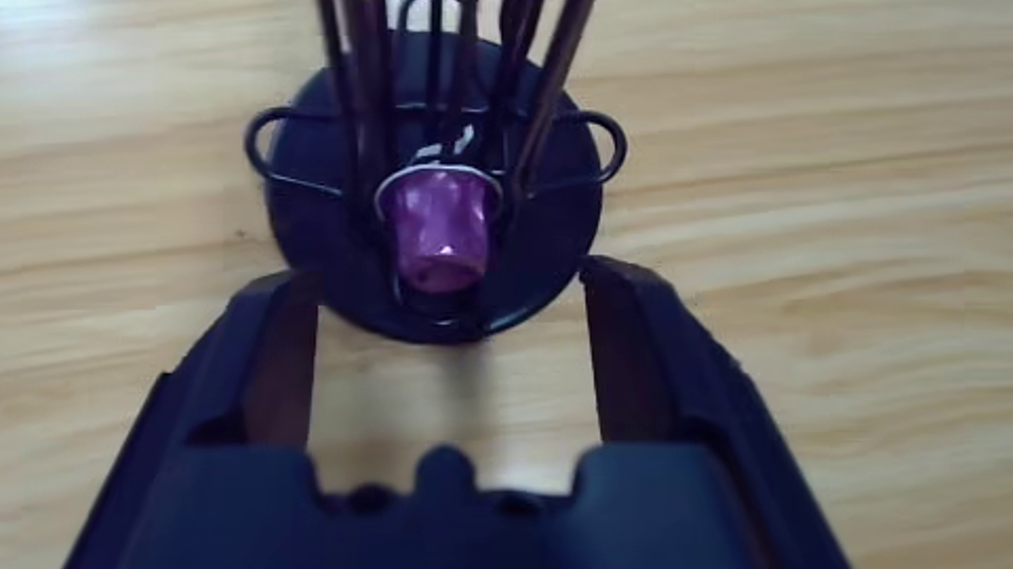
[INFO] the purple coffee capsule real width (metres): 0.026
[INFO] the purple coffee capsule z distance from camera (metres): 0.167
